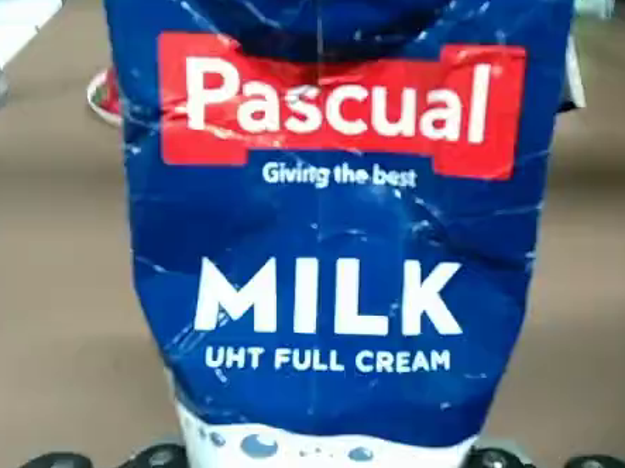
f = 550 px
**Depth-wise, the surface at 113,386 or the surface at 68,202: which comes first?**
the surface at 113,386

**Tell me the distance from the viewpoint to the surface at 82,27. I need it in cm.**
96.8 centimeters

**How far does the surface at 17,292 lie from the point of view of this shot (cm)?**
52.5 centimeters

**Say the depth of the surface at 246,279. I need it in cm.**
8.4 centimeters

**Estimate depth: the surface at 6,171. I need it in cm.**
66.1 centimeters

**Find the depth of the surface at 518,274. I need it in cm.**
8.1 centimeters

